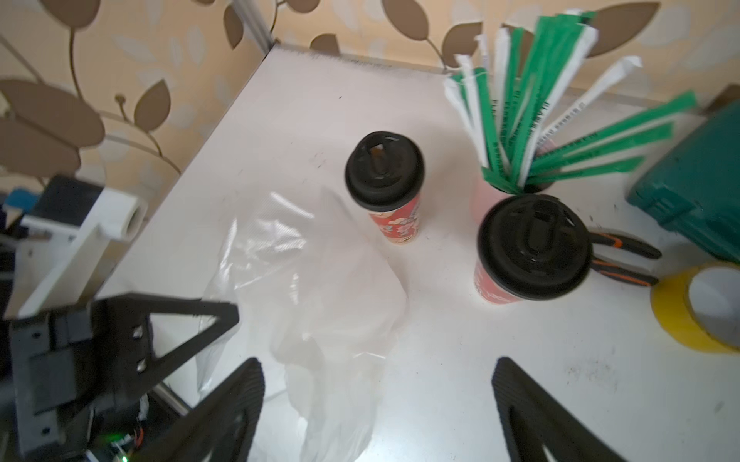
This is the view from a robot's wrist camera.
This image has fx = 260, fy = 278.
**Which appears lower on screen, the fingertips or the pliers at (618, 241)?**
The fingertips

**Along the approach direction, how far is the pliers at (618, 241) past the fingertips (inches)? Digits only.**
9.5

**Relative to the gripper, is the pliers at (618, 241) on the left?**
Nope

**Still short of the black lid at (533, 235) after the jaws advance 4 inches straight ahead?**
Yep

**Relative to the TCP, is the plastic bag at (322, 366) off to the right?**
Nope

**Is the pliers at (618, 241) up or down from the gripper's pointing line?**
down

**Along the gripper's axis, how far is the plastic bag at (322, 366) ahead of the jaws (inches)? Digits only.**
7.6

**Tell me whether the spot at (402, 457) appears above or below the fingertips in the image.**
Below

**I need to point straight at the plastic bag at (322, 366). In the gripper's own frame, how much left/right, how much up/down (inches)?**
3.2 to the left / 10.1 down

